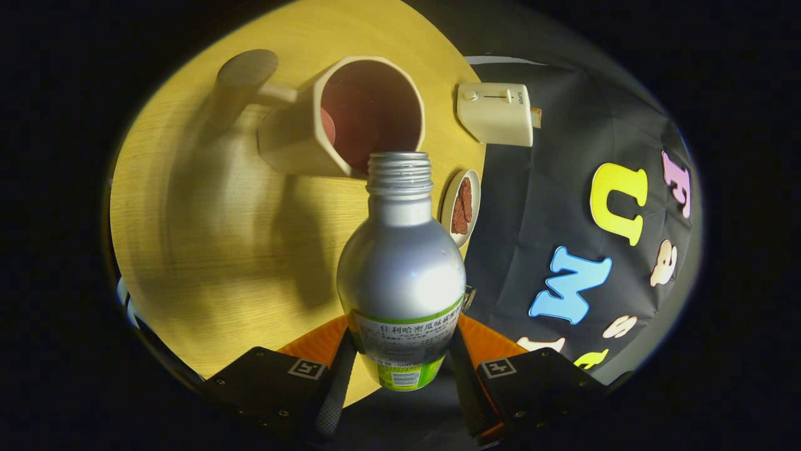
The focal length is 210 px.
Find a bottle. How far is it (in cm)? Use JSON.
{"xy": [402, 280], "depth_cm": 7.5}
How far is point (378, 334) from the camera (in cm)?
8.4
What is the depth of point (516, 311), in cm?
68.0
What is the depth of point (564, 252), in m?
0.581
